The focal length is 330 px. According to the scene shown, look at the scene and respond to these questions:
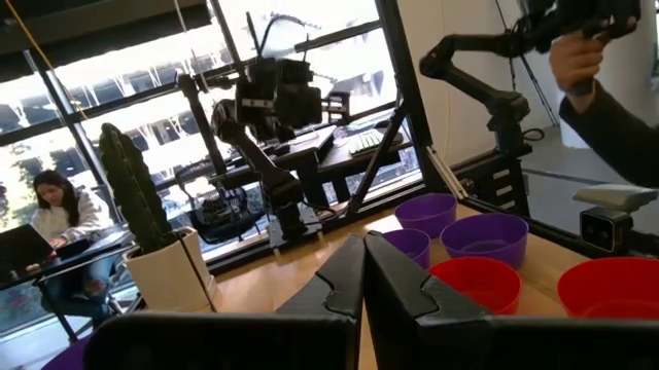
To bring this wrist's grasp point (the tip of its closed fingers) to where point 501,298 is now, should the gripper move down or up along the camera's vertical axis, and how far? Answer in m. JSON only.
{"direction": "down", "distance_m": 0.112}

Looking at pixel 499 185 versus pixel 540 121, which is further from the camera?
pixel 540 121

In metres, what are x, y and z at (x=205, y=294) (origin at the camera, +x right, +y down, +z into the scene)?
(-0.210, 0.176, 0.547)

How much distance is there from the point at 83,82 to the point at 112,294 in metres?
1.751

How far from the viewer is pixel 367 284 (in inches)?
3.46

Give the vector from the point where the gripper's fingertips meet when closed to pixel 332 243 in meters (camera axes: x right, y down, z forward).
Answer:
(-0.012, 0.101, 0.621)

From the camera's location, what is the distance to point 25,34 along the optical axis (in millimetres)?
2316

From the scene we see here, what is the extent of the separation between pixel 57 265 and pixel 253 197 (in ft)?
4.225

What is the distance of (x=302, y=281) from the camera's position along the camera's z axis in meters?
0.613

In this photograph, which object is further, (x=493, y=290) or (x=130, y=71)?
(x=130, y=71)

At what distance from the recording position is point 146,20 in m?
2.457

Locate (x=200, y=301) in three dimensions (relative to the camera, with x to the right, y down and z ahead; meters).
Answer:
(-0.235, 0.202, 0.588)

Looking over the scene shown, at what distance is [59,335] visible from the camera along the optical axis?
7.635 ft

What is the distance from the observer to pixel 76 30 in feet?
7.716

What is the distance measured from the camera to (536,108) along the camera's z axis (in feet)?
10.807

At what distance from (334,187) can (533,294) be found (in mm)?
878

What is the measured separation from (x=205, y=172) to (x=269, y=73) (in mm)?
2706

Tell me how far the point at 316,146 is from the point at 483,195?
2.023 ft

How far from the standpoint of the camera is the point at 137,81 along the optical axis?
2.740m

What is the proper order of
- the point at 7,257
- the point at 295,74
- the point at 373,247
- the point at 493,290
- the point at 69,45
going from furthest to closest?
1. the point at 69,45
2. the point at 7,257
3. the point at 295,74
4. the point at 493,290
5. the point at 373,247

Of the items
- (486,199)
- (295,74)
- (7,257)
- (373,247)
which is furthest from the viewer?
(7,257)

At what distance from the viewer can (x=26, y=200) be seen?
8.937 feet

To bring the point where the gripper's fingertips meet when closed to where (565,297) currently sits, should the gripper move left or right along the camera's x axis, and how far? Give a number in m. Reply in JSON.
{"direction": "right", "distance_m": 0.224}

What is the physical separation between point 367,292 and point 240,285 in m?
0.634

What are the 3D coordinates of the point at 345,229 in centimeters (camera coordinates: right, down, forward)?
(2.9, 9.6, 77.6)

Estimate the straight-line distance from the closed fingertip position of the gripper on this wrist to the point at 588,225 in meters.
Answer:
0.454
